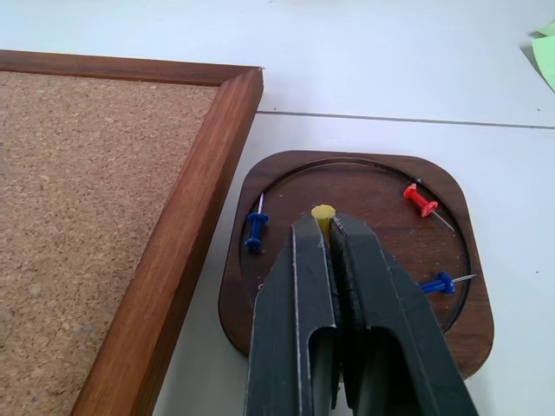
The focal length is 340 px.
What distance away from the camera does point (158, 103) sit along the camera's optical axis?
180 millimetres

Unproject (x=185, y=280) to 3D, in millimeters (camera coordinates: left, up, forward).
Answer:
(32, -26, 121)

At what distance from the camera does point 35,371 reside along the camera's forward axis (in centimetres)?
10.6

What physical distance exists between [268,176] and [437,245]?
0.07 meters

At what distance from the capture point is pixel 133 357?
0.10m

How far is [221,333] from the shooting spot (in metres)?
0.12

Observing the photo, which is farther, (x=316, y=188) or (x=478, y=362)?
(x=316, y=188)

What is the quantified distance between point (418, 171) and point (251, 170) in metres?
0.07

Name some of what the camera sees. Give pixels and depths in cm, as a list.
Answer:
- blue pushpin [256, 232]: 13.1 cm
- red pushpin [421, 199]: 13.9 cm
- yellow pushpin [323, 217]: 9.2 cm

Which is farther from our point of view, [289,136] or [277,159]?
[289,136]

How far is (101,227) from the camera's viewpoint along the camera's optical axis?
0.14m

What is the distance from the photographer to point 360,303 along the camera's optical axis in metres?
0.06

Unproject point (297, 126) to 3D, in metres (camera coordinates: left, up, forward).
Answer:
(-0.012, 0.041, 0.177)

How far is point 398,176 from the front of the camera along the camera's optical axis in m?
0.15

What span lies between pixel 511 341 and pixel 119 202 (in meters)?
0.16

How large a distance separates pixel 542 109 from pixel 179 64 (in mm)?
203

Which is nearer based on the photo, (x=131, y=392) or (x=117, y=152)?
(x=131, y=392)

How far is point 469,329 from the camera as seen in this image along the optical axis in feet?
0.36
